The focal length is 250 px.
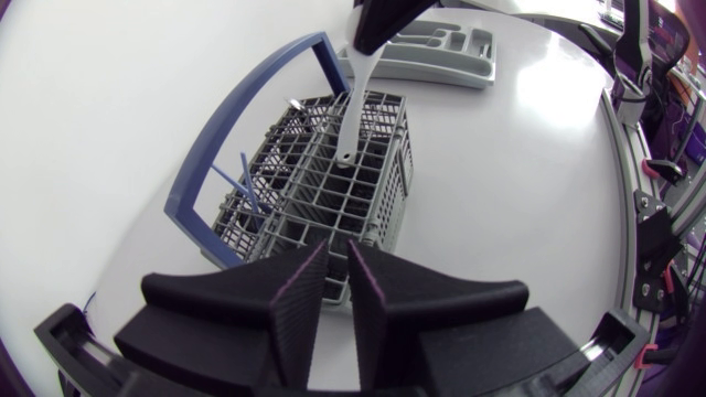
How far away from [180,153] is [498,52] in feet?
2.832

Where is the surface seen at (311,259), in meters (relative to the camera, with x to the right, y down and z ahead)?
(-0.010, 0.026, 0.078)

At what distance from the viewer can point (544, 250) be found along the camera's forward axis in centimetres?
21.0

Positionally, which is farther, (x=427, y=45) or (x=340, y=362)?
(x=427, y=45)

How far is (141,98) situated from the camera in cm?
43.2

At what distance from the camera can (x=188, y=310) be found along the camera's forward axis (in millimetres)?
37

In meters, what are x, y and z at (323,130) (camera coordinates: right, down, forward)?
(-0.018, -0.047, 0.237)

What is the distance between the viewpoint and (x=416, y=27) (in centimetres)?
59.2

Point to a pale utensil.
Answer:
(353, 110)

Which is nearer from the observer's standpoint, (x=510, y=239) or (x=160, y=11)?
(x=510, y=239)

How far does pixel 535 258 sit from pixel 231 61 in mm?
787

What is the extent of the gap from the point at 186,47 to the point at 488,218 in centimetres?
72.3

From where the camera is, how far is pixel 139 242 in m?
0.427

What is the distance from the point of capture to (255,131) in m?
0.526

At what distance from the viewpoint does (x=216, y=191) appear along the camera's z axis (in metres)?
0.440

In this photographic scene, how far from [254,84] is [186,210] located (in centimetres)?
9.1

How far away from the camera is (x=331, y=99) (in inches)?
10.93

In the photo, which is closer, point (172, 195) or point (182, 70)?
point (172, 195)
